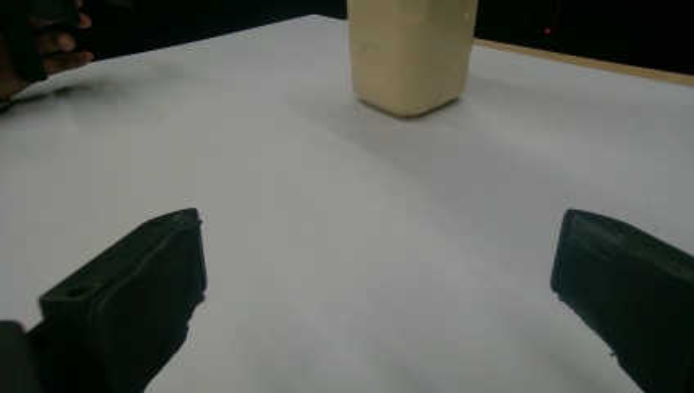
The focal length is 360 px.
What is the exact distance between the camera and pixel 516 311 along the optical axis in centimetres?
14.5

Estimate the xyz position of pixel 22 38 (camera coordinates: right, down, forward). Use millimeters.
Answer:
(-319, -155, 349)

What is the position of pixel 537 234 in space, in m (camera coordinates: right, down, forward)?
(0.097, 0.020, 0.179)

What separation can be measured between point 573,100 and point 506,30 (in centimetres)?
155.4

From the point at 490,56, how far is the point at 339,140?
0.819 ft

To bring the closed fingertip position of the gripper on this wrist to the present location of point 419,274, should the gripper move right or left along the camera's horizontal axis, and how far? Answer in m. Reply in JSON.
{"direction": "right", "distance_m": 0.025}

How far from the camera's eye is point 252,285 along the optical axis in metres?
0.17

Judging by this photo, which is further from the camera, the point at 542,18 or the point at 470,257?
the point at 542,18

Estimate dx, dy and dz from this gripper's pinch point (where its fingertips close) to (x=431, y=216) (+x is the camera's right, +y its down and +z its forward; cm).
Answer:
(3.8, 0.5, 8.5)

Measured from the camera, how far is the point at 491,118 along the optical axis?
0.29m

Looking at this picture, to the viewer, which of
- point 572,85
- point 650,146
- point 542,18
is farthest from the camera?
point 542,18

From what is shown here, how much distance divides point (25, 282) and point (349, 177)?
18.4cm

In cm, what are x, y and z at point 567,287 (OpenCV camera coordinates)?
(5.3, 2.2, 8.4)

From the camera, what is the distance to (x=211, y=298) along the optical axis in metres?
0.16

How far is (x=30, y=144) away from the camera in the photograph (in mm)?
311

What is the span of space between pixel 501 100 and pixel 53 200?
35.5cm

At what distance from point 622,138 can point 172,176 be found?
0.32m

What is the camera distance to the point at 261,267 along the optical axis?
0.580 ft

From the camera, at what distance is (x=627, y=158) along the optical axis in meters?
0.23

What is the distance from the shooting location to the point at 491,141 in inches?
10.12

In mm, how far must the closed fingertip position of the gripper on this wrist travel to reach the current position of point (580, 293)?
57

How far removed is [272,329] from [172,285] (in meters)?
0.08

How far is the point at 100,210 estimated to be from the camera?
0.743 ft

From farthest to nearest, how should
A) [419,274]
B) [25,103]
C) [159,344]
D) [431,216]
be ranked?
[25,103], [431,216], [419,274], [159,344]

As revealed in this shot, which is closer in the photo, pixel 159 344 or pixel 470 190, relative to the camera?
pixel 159 344

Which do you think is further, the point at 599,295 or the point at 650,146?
the point at 650,146

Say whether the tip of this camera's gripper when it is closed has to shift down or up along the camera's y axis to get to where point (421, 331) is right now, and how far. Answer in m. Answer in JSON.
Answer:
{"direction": "down", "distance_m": 0.048}
